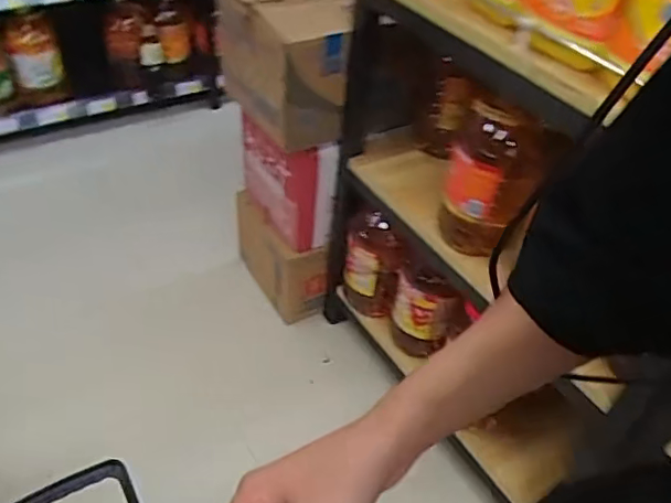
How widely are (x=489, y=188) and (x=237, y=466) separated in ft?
3.047

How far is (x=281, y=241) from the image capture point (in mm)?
1486

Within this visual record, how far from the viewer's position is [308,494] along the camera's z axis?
0.357 metres

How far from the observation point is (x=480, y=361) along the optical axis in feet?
1.245

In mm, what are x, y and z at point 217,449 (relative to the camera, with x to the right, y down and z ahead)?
(-284, 478, 1496)

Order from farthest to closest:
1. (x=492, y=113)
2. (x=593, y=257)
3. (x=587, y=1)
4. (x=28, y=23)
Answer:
(x=28, y=23) → (x=492, y=113) → (x=587, y=1) → (x=593, y=257)

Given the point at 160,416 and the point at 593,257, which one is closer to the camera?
the point at 593,257

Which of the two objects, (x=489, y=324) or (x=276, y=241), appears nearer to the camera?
(x=489, y=324)

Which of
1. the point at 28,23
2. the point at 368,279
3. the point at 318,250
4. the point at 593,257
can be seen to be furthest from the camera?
the point at 28,23

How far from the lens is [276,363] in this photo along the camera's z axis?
4.990ft

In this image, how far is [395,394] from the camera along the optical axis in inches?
14.95

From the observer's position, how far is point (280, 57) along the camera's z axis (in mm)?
1088

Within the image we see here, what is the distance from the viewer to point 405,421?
1.214 ft

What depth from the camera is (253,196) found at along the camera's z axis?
1558 mm

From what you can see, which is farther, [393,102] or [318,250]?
[318,250]

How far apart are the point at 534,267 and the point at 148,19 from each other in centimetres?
189.9

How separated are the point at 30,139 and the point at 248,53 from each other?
121.3cm

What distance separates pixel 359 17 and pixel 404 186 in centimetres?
36.8

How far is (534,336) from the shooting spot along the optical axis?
0.388m

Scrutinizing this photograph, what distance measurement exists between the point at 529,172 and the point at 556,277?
0.638 metres

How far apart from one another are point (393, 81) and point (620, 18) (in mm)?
601

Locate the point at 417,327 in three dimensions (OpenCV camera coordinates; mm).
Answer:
(173, 159, 1305)

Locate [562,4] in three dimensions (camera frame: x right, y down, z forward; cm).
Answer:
(28.1, -30.6, 76.8)
